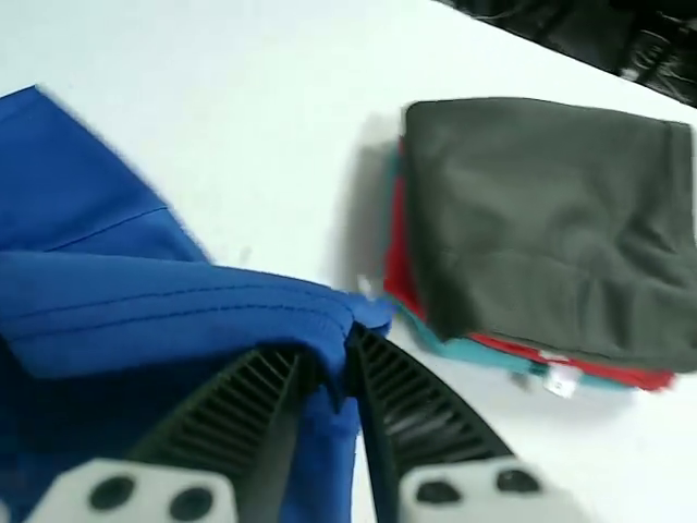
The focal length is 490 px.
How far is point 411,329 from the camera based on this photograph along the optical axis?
0.26m

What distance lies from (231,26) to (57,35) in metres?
0.10

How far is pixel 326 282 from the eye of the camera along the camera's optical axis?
0.26m

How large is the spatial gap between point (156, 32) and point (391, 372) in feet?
0.93

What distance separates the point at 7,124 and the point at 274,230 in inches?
5.40

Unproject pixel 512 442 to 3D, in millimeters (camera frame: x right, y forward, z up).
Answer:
(77, 247, -91)

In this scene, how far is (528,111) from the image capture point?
0.27m

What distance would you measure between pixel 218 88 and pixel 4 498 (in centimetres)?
22.7

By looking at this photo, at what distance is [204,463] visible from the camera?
3.26 inches

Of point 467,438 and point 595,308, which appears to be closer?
point 467,438

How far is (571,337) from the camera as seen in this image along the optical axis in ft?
0.69

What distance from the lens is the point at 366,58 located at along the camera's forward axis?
34.2 centimetres

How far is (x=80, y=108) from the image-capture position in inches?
10.33

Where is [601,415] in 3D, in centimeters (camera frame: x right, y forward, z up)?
(13.0, 26.4, -8.2)

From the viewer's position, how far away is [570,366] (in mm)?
245

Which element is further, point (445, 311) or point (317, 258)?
point (317, 258)

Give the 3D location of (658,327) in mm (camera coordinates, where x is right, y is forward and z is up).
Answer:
(139, 229, -30)

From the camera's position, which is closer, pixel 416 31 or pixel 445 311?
pixel 445 311

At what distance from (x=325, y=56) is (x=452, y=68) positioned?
0.10m

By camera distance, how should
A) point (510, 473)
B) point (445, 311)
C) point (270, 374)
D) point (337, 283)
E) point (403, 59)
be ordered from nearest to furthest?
point (510, 473), point (270, 374), point (445, 311), point (337, 283), point (403, 59)

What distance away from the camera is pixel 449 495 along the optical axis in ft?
0.24

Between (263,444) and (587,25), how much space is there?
6.443ft

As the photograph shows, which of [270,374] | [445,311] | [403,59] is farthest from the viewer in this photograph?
[403,59]
